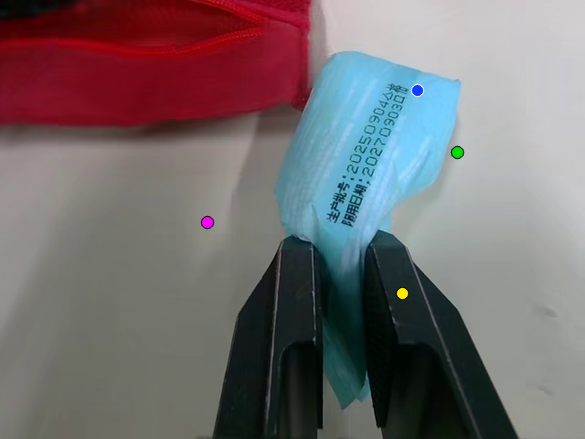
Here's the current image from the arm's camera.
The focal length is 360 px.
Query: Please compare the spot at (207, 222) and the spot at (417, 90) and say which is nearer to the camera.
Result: The spot at (417, 90).
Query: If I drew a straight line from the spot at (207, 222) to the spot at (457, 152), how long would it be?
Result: 9.0 cm.
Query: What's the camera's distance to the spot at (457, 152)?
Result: 12.3 cm.
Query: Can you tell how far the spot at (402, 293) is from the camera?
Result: 6.5 cm.
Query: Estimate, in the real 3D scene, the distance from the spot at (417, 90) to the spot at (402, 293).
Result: 6.1 cm.
